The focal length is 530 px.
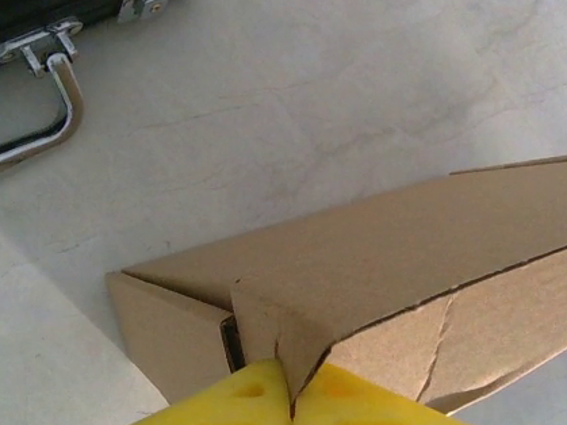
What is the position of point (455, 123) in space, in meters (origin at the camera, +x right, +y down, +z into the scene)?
(0.109, -0.056, 0.333)

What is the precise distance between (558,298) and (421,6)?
10.08 inches

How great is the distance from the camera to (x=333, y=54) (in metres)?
0.302

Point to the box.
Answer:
(447,259)

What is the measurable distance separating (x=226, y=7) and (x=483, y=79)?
18.2 centimetres

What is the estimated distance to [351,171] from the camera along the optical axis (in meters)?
0.294

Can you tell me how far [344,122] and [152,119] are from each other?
107 mm

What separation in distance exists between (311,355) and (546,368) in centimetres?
30.9

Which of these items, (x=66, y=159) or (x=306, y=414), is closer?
(x=306, y=414)

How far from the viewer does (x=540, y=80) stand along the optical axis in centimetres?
37.6

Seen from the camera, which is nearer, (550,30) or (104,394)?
(104,394)

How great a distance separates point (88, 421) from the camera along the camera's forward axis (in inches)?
8.67

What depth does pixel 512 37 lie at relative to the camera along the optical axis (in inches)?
14.61

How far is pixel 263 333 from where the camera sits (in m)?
0.097

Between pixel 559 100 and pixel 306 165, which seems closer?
pixel 306 165

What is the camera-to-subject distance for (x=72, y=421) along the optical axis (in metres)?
0.218

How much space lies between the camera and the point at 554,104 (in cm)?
37.8

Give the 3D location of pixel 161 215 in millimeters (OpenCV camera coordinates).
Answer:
(-56, 1, 246)
